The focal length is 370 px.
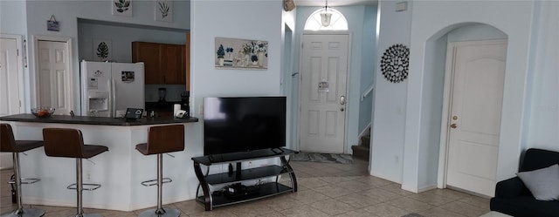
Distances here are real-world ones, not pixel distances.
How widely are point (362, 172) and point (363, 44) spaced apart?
2.49 m

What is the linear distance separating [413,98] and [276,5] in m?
2.17

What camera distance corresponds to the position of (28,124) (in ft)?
12.8

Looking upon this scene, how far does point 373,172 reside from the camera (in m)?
5.61

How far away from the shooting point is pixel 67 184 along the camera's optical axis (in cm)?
396

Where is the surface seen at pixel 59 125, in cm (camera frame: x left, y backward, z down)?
(233, -388, 18)

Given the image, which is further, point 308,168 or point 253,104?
point 308,168

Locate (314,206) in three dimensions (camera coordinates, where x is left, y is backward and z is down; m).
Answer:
(-0.41, -4.22, 1.14)

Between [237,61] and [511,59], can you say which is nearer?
[511,59]

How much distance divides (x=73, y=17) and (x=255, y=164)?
365 cm

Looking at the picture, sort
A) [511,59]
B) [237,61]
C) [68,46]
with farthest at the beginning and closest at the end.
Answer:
[68,46] > [237,61] > [511,59]

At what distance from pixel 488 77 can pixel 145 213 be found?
429 centimetres

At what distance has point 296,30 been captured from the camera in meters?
7.00

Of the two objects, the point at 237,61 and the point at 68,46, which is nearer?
the point at 237,61

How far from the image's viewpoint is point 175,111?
423cm

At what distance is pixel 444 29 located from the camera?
4488 millimetres

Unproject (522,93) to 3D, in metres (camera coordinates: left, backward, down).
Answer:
(-2.48, -3.73, -0.15)

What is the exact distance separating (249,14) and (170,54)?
2.99m

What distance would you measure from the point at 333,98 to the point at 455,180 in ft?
9.03

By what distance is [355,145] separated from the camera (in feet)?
22.9

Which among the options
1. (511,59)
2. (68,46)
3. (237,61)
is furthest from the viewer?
(68,46)

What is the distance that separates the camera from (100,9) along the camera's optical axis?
19.1ft

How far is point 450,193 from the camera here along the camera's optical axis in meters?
4.87
